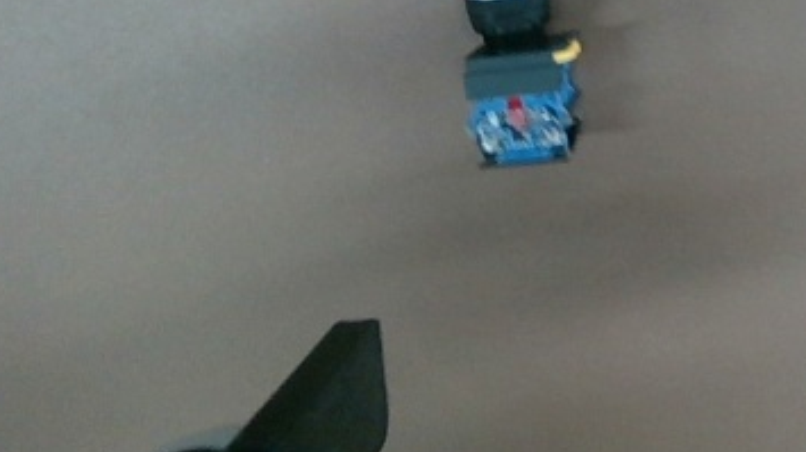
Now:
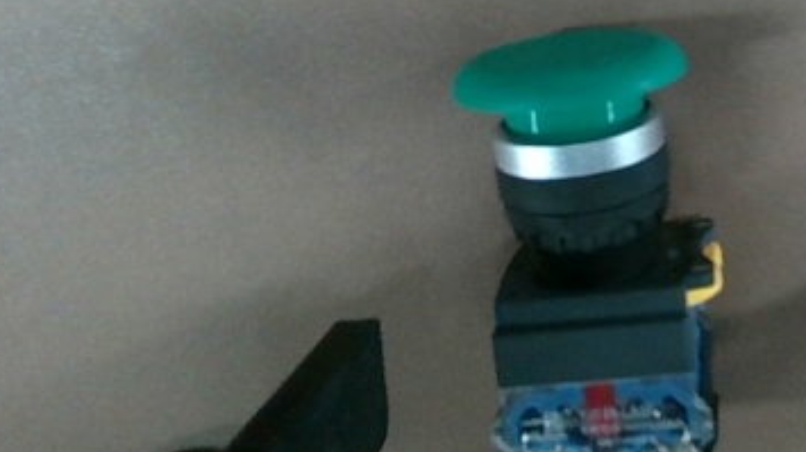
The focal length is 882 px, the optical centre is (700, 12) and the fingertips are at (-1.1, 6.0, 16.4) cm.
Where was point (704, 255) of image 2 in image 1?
[567, 40]
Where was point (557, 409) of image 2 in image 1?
[494, 111]
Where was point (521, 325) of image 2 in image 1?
[477, 71]
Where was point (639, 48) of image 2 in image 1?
out of view
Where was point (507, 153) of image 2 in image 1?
out of view
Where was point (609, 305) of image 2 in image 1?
[521, 59]
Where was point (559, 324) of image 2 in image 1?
[497, 70]
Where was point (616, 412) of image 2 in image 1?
[522, 111]
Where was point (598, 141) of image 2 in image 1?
out of view
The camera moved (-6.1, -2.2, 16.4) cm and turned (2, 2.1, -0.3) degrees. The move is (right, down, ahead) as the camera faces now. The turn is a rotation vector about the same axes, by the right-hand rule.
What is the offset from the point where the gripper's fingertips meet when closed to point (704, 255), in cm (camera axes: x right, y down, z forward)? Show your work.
Match in image 1: (567, 40)
Lens distortion: small
Without the rotation = (567, 40) rotated by (-2, -2.1, 0.3) degrees = (533, 70)
Shift in y = 70 - 255 = -185 px
Pixels from centre = 70 - 12 = 58 px
Depth = (focal length × move down - pixels from centre × move ahead) / shift = (882 × (-2.2) - 58 × 16.4) / (-185) = (-1940.4 - 951.2) / (-185) = -2891.6 / (-185) = 15.6 cm
Right of the camera = (x - centre x) × depth / focal length = (704 - 700) × 15.6 / 882 = 0.1 cm
Down from the camera = (y - centre y) × depth / focal length = (255 - 12) × 15.6 / 882 = 4.3 cm
From the fingertips = (right, down, depth) - fingertips = (0.1, 4.3, 15.6) - (-1.1, 6.0, 16.4) = (1.2, -1.7, -0.8) cm
Would closing now pinch that exact spot? maybe
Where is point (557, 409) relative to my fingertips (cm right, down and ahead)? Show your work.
Match in image 1: (494, 111)
Lens distortion: small
Without the rotation = (494, 111) rotated by (-2, -2.1, 0.3) degrees = (458, 142)
Shift in y = 142 - 409 = -267 px
Pixels from centre = 142 - 12 = 130 px
Depth = (focal length × move down - pixels from centre × move ahead) / shift = (882 × (-2.2) - 130 × 16.4) / (-267) = (-1940.4 - 2132) / (-267) = -4072.4 / (-267) = 15.3 cm
Right of the camera = (x - centre x) × depth / focal length = (557 - 700) × 15.3 / 882 = -2.5 cm
Down from the camera = (y - centre y) × depth / focal length = (409 - 12) × 15.3 / 882 = 6.9 cm
From the fingertips = (right, down, depth) - fingertips = (-2.5, 6.9, 15.3) - (-1.1, 6.0, 16.4) = (-1.4, 0.9, -1.1) cm
Would closing now pinch that exact spot? yes
